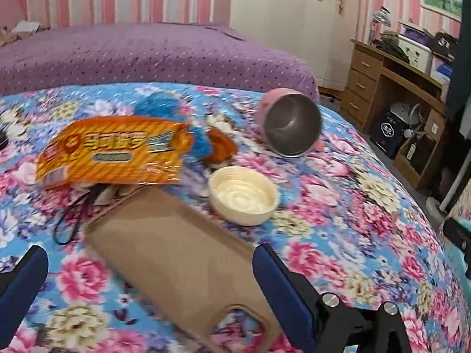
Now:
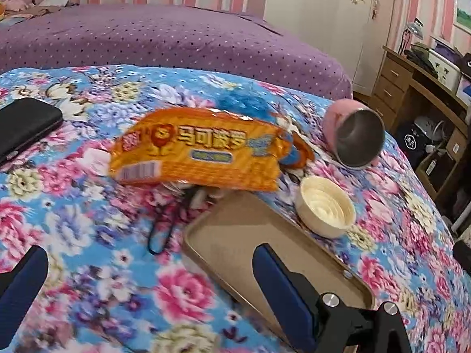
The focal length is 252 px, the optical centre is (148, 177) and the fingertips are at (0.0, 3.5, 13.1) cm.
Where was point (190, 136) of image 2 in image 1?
[94, 142]
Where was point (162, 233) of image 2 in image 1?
[71, 228]
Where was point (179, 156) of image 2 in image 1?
[83, 159]
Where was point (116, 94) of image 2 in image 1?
[55, 113]
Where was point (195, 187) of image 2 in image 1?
[98, 185]
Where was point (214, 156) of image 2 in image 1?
[114, 157]
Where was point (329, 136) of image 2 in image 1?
[261, 127]
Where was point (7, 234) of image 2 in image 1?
out of view
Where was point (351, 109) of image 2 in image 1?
[277, 96]
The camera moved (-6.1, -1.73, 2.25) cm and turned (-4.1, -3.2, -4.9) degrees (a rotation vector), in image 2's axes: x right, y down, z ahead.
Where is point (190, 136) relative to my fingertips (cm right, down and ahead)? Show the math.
Match in image 1: (94, 142)
Lens distortion: small
With the camera's turn undone = (94, 142) rotated by (4.1, 3.2, 4.9) degrees = (112, 120)
Shift in x = 112 − 190 = -78 px
Pixels from centre = 112 − 148 = -36 px
Depth = (focal length × move right − pixels from centre × move ahead) / shift = (252 × (-6.1) − (-36) × 2.25) / (-78) = (-1537.2 − (-81)) / (-78) = -1456.2 / (-78) = 18.7 cm
Right of the camera = (x − centre x) × depth / focal length = (190 − 148) × 18.7 / 252 = 3.1 cm
Down from the camera = (y − centre y) × depth / focal length = (136 − 177) × 18.7 / 252 = -3.0 cm
From the fingertips = (right, down, depth) − fingertips = (3.1, -3.0, 18.7) − (0.0, 3.5, 13.1) = (3.1, -6.5, 5.6) cm
Between the fingers? no
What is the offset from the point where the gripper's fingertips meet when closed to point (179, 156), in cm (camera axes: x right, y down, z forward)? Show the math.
Match in image 1: (83, 159)
Lens distortion: small
With the camera's turn undone = (83, 159) rotated by (4.1, 3.2, 4.9) degrees = (100, 136)
Shift in x = 100 − 179 = -79 px
Pixels from centre = 100 − 148 = -48 px
Depth = (focal length × move right − pixels from centre × move ahead) / shift = (252 × (-6.1) − (-48) × 2.25) / (-79) = (-1537.2 − (-108)) / (-79) = -1429.2 / (-79) = 18.1 cm
Right of the camera = (x − centre x) × depth / focal length = (179 − 148) × 18.1 / 252 = 2.2 cm
Down from the camera = (y − centre y) × depth / focal length = (156 − 177) × 18.1 / 252 = -1.5 cm
From the fingertips = (right, down, depth) − fingertips = (2.2, -1.5, 18.1) − (0.0, 3.5, 13.1) = (2.2, -5.0, 5.0) cm
Between the fingers? no
